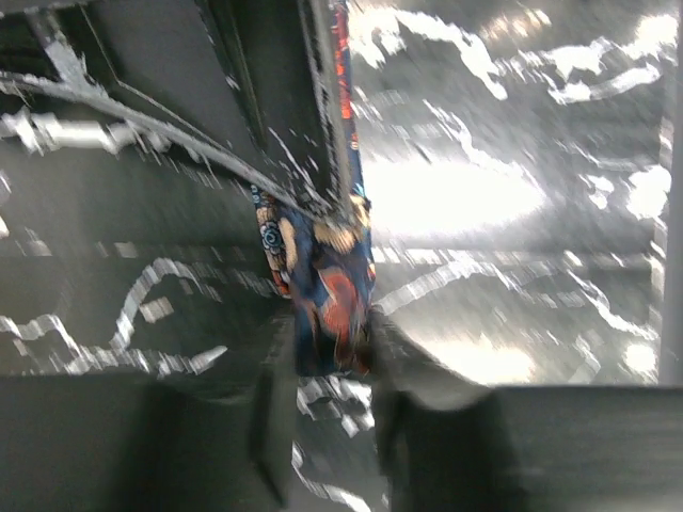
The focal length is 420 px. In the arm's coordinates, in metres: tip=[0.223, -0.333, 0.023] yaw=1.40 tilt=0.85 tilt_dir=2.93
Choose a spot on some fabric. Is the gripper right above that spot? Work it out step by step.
Fabric: at (321, 264)
Spot straight below the gripper: (337, 313)
Offset right in the picture ~ -0.006 m
Offset up in the picture ~ 0.018 m
Picture right, in the arm's axes = (cos(yaw), sin(yaw)) = (cos(1.40), sin(1.40)) = (0.170, 0.985)
Picture up, in the arm's axes = (-sin(yaw), cos(yaw)) = (-0.985, 0.170)
Move = offset right * picture right + offset up * picture up = -0.006 * (0.170, 0.985) + 0.018 * (-0.985, 0.170) = (-0.019, -0.003) m
Target = tip + move = (0.223, -0.333) + (-0.019, -0.003) = (0.204, -0.336) m
Distance to move = sqrt((-0.019)**2 + (-0.003)**2) = 0.019 m
Lined up (within 0.02 m)? 0.019 < 0.02, so yes
